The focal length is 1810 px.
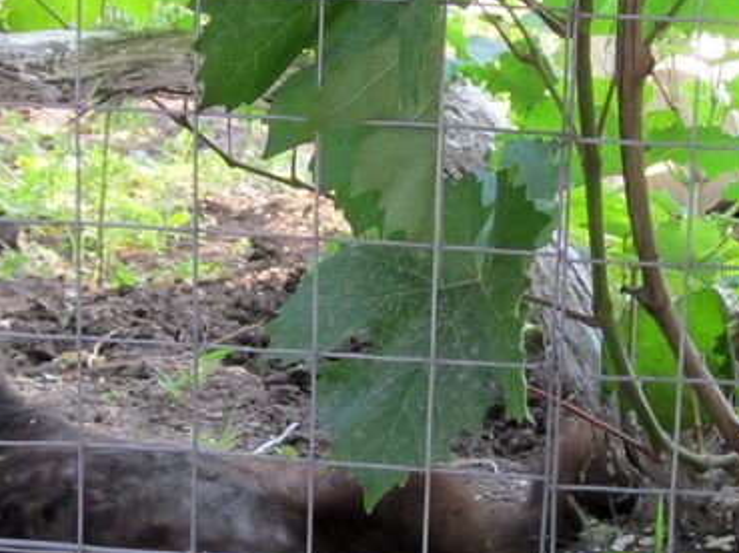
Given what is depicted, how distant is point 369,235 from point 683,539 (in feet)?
3.69

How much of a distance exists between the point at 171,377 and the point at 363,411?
2.24 meters

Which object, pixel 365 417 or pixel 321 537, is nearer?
pixel 365 417

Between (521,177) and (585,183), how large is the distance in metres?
0.13

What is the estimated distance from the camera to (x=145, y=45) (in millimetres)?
4013

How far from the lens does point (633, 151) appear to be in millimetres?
2822

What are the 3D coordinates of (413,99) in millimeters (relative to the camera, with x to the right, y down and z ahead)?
(54, -221, 2275)

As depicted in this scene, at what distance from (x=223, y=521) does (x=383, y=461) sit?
133cm

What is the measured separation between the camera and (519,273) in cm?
255

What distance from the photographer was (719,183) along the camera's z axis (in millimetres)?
5459

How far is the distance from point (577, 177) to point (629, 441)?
456mm

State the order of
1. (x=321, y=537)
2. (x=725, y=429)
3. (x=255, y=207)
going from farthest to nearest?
1. (x=255, y=207)
2. (x=321, y=537)
3. (x=725, y=429)

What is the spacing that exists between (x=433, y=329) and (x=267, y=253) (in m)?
3.17

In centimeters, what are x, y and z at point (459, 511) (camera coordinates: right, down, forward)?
(18, 47, 364)

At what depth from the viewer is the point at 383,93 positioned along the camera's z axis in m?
2.41

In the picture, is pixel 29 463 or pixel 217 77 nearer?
pixel 217 77

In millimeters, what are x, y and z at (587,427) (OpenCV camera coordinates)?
(448, 311, 3760)

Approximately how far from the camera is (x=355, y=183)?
2472 mm

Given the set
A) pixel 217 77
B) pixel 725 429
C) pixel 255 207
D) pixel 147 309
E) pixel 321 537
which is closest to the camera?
pixel 217 77

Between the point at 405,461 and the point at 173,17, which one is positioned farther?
the point at 173,17

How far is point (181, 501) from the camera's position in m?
3.85

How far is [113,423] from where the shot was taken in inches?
176

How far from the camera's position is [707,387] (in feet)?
9.42
